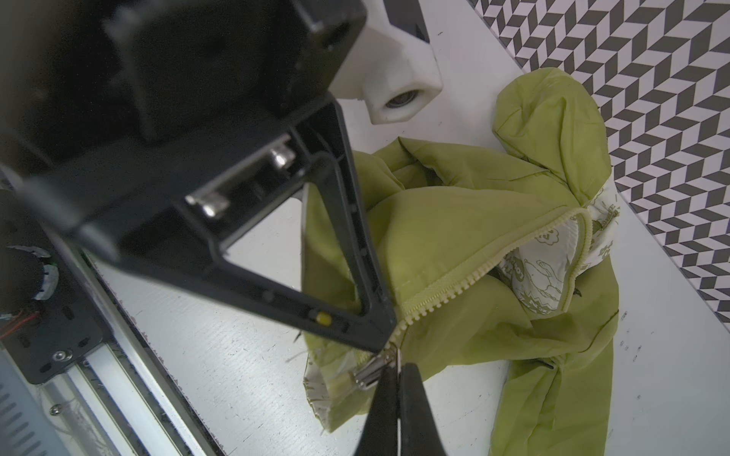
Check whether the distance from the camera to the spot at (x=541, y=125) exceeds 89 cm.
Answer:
Nope.
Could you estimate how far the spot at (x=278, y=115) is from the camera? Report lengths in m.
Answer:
~0.071 m.
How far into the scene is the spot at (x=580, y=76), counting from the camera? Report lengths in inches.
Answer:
~17.7 in.
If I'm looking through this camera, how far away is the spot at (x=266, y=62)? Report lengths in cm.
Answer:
~6.2 cm.
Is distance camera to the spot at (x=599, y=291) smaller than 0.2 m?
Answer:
Nope.
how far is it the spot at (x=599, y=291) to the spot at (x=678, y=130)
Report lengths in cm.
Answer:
~27.2 cm.
